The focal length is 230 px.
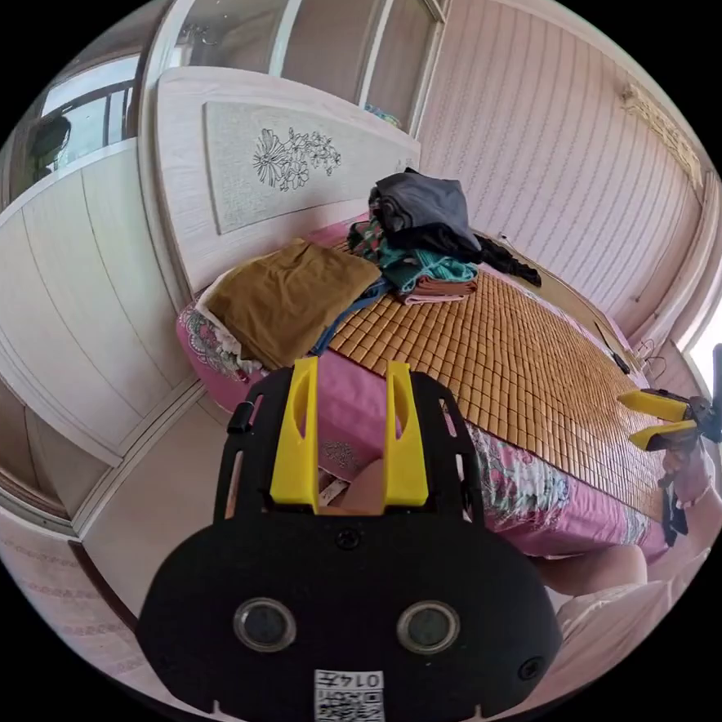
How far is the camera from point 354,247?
68.5cm

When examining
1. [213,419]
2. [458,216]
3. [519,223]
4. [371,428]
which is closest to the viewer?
[371,428]

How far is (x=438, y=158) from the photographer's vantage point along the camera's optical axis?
56.31 inches

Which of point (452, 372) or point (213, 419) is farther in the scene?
point (213, 419)

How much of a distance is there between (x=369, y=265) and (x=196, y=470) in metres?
0.913

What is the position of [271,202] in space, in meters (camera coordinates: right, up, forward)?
(-0.268, 0.475, 0.558)

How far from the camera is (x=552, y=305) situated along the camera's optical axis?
0.948m

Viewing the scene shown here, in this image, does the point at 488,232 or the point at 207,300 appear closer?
the point at 207,300

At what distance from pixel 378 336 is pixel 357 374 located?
11.6 cm

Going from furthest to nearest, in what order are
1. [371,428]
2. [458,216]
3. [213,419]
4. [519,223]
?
[519,223] > [213,419] > [458,216] > [371,428]

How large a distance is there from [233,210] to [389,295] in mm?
486

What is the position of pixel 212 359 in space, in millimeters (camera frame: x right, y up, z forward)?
(-355, 2, 479)

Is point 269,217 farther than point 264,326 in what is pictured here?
Yes

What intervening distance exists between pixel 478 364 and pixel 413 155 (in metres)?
1.745

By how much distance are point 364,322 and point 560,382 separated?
0.610 meters

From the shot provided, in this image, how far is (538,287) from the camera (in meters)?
1.065

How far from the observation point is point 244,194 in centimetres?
46.5

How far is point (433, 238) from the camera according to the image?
0.456m

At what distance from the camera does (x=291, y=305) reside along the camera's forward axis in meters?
0.413

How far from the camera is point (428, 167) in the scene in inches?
60.02

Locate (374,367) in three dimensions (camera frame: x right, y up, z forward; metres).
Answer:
(0.026, -0.013, 0.434)

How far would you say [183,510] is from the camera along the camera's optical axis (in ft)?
1.835

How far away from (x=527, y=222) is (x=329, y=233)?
1801 millimetres
